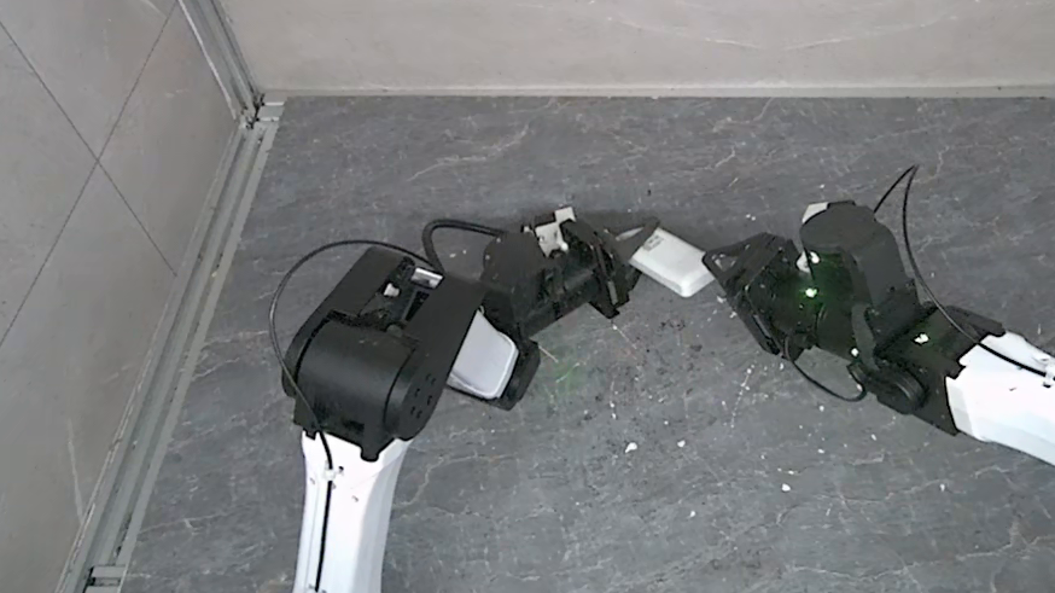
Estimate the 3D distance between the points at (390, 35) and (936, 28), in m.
0.73
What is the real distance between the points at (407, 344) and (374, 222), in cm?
51.4
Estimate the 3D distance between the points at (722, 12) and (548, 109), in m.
0.27
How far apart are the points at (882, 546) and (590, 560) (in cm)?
28.3
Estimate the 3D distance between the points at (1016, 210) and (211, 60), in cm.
107.1
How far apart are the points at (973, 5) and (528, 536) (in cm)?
84.8
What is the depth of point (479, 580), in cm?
83.1
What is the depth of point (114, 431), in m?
0.97
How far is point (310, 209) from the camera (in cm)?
111.1
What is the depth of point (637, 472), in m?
0.89
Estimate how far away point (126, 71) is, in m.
1.00
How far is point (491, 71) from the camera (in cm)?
124.8
